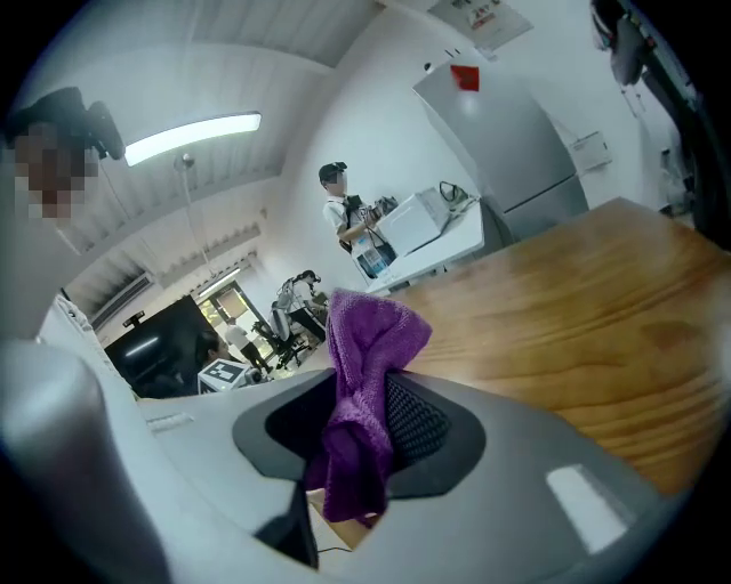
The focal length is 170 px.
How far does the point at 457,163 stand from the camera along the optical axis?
118.8cm

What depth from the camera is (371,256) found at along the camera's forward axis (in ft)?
2.575

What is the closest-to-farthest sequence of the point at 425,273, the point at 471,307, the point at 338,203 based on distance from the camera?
the point at 471,307 < the point at 425,273 < the point at 338,203

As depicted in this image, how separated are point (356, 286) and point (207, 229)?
9.952 ft

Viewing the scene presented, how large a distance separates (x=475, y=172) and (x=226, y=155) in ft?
9.118

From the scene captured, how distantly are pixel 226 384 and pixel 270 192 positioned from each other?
146.82 inches

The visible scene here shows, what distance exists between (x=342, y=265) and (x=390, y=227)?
1.826 m

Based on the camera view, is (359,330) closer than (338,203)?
Yes

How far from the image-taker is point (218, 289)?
3.996 meters

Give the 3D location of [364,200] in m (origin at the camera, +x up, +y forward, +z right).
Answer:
(1.079, 1.950, 0.008)

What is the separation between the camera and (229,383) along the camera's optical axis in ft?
0.632

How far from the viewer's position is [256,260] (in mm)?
4414

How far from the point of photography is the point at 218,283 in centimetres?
395.2

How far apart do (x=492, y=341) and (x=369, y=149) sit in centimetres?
206.8

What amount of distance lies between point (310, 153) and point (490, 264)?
261.9 centimetres

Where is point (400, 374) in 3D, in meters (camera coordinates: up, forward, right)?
(-0.048, 0.090, 0.020)

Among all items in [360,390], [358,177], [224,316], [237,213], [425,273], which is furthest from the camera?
[224,316]

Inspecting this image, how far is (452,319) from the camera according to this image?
0.323 m

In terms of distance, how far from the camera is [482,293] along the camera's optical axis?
322 mm

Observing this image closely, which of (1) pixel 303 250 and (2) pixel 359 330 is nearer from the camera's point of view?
(2) pixel 359 330

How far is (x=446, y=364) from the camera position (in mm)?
246

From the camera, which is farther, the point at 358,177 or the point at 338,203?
the point at 358,177

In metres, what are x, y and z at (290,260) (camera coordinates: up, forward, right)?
(0.641, 3.662, -1.647)
